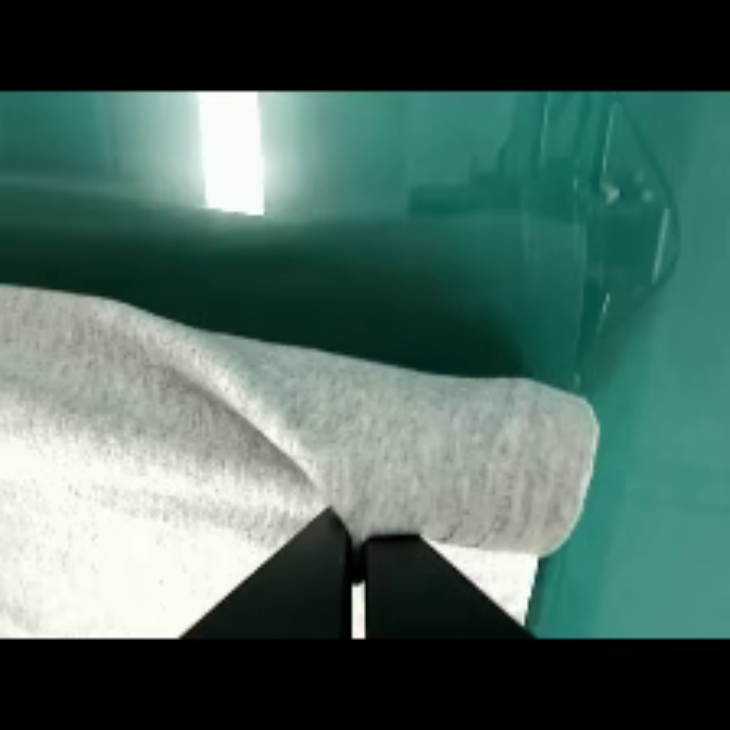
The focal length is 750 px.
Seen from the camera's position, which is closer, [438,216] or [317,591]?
[317,591]

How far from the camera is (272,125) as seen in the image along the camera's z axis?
201 mm

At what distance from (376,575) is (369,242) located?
11.1 cm

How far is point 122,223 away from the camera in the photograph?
22.0 centimetres

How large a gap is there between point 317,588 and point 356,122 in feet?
0.426

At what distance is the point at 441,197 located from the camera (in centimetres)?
20.0

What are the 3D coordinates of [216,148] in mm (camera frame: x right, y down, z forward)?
(-28, -71, 206)

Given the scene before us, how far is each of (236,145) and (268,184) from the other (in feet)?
0.044

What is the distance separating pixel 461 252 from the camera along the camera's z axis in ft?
0.670

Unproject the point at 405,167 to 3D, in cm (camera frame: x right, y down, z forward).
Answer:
(2.4, -6.3, 19.9)

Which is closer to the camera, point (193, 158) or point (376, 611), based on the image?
point (376, 611)

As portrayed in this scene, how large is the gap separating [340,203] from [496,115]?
46mm

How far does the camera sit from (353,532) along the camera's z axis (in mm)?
145

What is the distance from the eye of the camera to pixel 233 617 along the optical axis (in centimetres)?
10.9

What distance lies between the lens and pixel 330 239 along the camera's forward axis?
210mm

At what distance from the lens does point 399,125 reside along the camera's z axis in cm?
19.5

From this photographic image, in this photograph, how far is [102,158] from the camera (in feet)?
0.700

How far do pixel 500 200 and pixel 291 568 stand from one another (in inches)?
4.73

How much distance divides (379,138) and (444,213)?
26mm

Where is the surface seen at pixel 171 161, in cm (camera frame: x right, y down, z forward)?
(-4.1, -6.9, 21.0)
